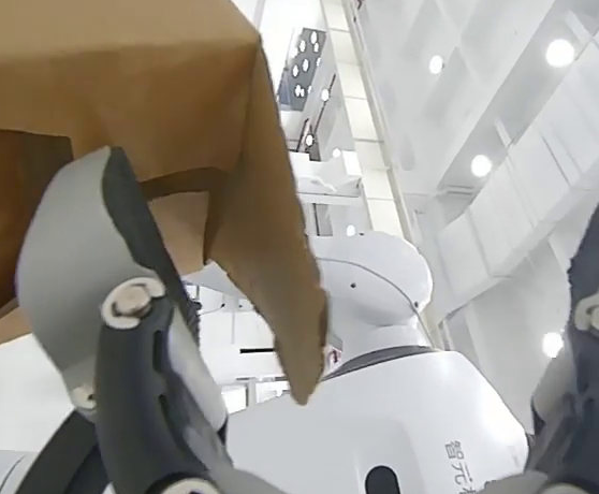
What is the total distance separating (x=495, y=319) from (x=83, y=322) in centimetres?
602.2

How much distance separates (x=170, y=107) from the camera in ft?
0.355

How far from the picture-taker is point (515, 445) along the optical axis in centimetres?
43.9

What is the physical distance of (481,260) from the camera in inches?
228.19

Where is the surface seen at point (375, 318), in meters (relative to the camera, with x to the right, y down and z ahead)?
(0.077, 0.073, 0.531)

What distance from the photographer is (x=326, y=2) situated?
301.95 inches

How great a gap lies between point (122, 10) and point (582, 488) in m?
0.113

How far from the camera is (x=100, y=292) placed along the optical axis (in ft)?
0.310

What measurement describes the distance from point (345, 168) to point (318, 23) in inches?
96.44

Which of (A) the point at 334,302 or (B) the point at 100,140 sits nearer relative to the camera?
(B) the point at 100,140

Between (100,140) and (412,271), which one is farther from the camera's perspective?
(412,271)

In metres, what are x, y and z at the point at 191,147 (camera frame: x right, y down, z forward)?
(-0.025, -0.023, 0.121)

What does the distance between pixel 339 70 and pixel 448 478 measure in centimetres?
765.2

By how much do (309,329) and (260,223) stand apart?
2.7cm

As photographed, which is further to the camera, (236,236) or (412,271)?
(412,271)

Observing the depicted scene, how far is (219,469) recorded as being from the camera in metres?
0.076

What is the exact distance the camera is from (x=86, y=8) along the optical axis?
102mm

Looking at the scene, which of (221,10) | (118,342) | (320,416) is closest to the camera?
(118,342)

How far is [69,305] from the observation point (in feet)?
0.306

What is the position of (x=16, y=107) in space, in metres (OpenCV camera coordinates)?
(-0.050, -0.025, 0.095)

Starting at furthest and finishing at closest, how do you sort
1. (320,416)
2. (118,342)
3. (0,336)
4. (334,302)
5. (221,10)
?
(334,302) > (320,416) > (0,336) > (221,10) > (118,342)

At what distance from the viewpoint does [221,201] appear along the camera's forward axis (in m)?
0.138

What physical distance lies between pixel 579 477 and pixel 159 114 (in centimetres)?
9.7
